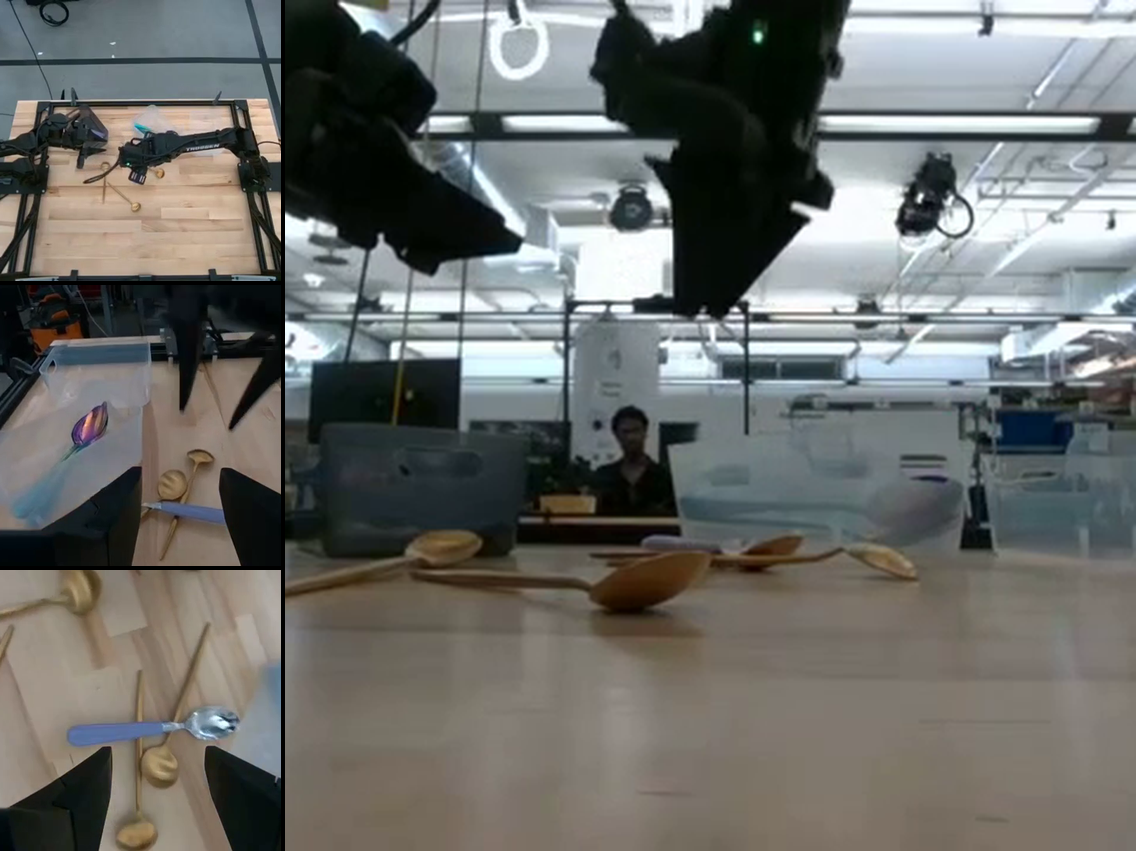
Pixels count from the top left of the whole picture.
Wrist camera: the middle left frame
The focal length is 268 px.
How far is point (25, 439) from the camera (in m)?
0.435
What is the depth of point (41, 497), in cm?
32.8
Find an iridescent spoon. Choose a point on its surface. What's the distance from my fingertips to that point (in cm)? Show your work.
Where the fingertips would meet: pixel (186, 482), depth ≈ 11.0 cm
Iridescent spoon: pixel (87, 427), depth ≈ 40.9 cm
Forward = object depth - fingertip depth = 40.9 - 11.0 = 29.9 cm
Right of the fingertips ≈ -12.3 cm
Down from the fingertips ≈ -3.3 cm
Straight-line distance = sqrt(forward^2 + right^2 + down^2) = sqrt(29.9^2 + (-12.3)^2 + (-3.3)^2) = 32.5 cm
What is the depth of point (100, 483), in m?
0.360
